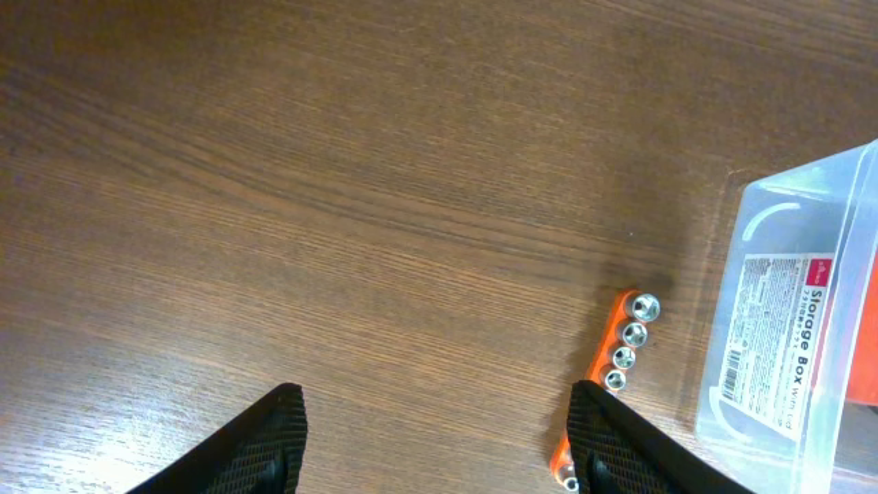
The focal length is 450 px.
Relative to the jaws, the side-to-side position of the label is 18 centimetres right.
The label lies ahead of the gripper tips, along the gripper axis, by 12 centimetres.
